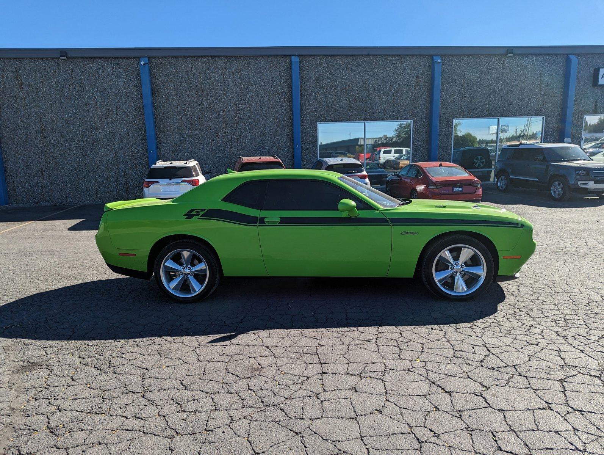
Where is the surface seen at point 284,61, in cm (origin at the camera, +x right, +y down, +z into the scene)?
(-68, -637, 1686)

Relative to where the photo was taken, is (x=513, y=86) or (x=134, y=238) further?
(x=513, y=86)

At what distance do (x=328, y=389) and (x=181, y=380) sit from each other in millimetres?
1146

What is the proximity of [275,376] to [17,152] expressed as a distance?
17.0 metres

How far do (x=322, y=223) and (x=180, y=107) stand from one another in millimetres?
13355

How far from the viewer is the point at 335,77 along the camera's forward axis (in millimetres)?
17203

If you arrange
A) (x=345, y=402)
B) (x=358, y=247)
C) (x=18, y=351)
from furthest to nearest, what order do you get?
(x=358, y=247)
(x=18, y=351)
(x=345, y=402)

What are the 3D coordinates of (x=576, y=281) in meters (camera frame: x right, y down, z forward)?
(3.52, 0.69, 5.61)

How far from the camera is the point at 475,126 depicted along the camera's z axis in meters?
18.5

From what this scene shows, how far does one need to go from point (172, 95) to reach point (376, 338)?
14938 millimetres

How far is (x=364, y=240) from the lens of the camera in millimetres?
4949

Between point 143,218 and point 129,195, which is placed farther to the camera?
point 129,195

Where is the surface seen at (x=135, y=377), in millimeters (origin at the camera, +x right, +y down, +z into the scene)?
(-1326, 1188, 3477)

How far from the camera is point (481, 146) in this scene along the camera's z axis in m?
18.9

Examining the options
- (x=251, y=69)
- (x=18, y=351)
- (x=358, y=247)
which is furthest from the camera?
(x=251, y=69)

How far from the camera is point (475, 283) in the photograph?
16.4 ft

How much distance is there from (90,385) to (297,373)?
159 cm

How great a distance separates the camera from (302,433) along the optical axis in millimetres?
2734

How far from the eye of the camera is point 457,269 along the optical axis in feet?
16.4

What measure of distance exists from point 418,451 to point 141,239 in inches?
153

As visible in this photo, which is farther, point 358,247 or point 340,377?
point 358,247

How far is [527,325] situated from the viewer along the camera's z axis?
169 inches

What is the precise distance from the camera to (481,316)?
459cm
